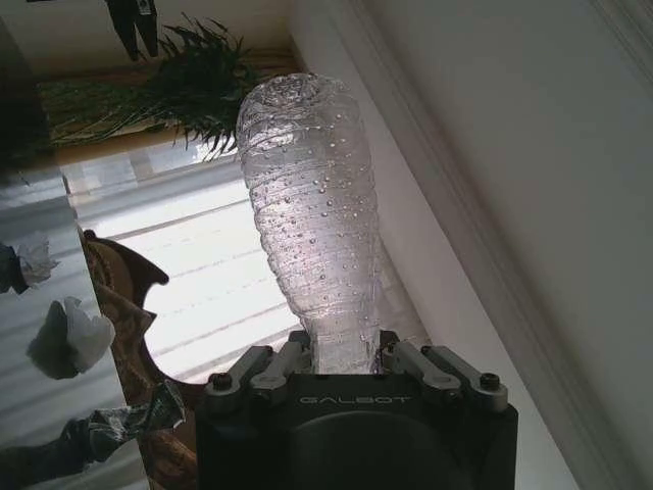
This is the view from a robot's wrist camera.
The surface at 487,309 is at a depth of 1.9 metres.
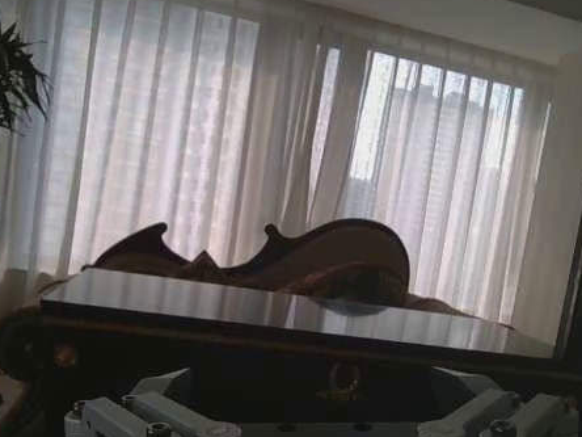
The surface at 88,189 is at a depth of 3.0 metres.
